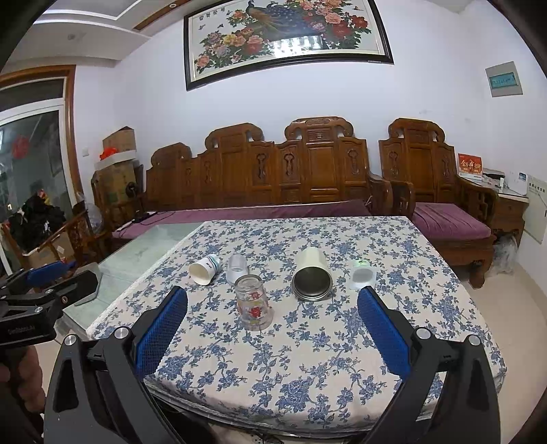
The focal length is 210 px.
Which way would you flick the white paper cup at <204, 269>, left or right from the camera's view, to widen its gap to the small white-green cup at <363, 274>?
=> left
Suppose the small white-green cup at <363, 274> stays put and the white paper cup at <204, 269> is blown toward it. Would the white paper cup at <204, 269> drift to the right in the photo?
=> yes
